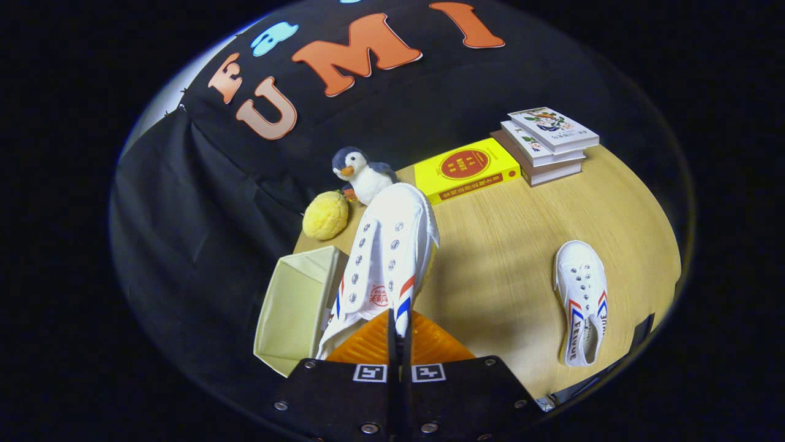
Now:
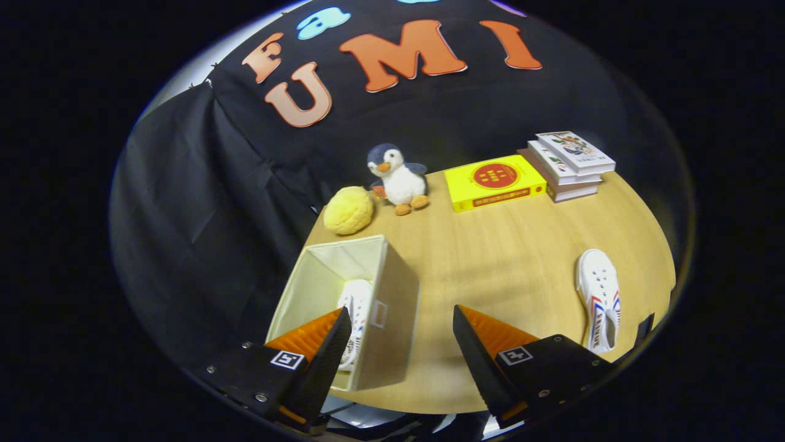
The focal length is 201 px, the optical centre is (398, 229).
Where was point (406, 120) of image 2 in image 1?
[371, 118]
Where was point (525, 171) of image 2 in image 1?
[497, 155]
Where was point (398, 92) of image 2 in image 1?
[357, 91]
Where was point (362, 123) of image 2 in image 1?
[330, 127]
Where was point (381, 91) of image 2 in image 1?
[341, 94]
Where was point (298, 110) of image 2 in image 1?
[268, 123]
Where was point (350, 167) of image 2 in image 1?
[328, 171]
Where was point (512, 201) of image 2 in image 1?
[483, 190]
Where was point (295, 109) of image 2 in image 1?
[265, 123]
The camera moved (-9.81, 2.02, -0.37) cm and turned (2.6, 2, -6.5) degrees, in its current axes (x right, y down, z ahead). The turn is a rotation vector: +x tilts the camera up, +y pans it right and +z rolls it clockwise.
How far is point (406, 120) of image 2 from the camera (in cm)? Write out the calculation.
Same point in image 1: (371, 118)
Lens distortion: too large to triangulate
Depth by eye ≈ 63.4 cm
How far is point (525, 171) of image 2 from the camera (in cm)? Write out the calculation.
Same point in image 1: (497, 155)
Lens distortion: too large to triangulate
Depth by eye ≈ 47.6 cm
